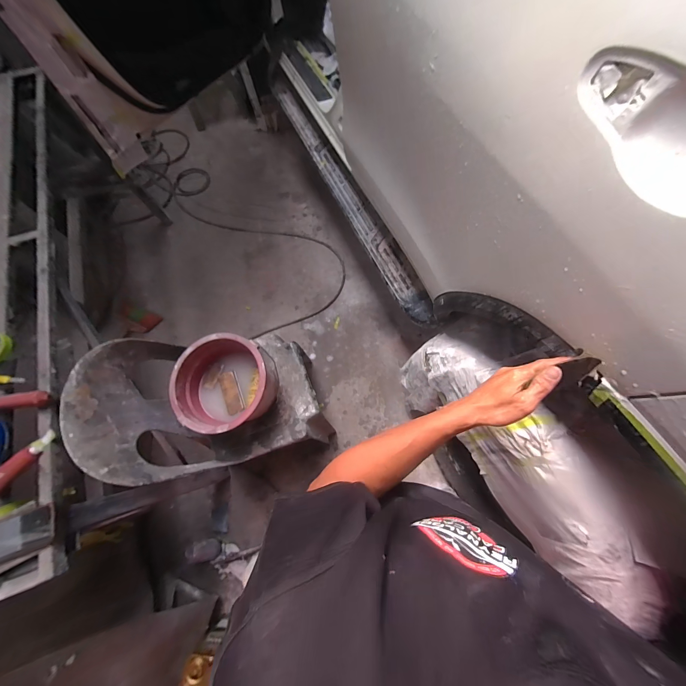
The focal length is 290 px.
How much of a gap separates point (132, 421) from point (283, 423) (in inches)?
16.83

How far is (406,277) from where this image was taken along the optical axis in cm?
114.9

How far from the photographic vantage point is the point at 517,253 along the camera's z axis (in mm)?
472

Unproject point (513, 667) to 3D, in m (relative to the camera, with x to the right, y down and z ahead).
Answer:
(0.090, 0.172, 0.154)

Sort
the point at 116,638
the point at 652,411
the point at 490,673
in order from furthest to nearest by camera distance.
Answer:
the point at 116,638 → the point at 652,411 → the point at 490,673

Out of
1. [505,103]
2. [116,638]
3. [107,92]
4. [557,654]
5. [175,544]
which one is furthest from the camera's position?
[175,544]

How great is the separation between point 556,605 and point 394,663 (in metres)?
0.146

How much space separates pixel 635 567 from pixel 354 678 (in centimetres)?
69.3

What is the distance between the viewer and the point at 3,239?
2.839 feet

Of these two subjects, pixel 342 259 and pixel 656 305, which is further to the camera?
pixel 342 259

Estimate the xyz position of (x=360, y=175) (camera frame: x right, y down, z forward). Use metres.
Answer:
(0.066, -0.632, 1.095)

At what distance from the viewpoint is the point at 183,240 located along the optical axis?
1.894 m

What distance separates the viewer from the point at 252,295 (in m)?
1.762

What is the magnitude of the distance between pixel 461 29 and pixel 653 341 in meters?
0.511

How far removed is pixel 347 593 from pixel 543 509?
64.8 cm

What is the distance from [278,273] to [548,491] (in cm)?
161.7

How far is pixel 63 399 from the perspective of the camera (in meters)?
0.678

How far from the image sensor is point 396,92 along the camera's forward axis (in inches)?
24.95

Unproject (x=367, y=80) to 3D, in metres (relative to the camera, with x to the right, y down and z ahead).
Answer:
(0.063, -0.664, 0.731)

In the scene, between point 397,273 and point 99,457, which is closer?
point 99,457

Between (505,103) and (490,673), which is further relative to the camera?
(505,103)

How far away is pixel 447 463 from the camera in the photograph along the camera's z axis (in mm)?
1221

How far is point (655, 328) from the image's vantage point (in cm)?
32.4
